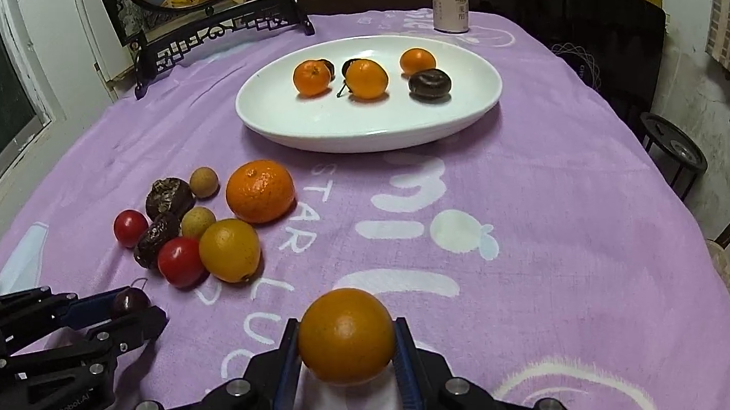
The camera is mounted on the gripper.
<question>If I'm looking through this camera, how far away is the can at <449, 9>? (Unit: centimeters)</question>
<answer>40.8 centimeters</answer>
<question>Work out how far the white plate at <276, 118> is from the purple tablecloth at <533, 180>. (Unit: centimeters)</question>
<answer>23.1 centimeters</answer>
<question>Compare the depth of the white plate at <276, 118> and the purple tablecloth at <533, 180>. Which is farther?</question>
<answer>the white plate</answer>
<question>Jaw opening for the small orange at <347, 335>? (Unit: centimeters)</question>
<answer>3.3 centimeters</answer>
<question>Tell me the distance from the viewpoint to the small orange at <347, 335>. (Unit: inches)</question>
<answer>4.0 inches</answer>
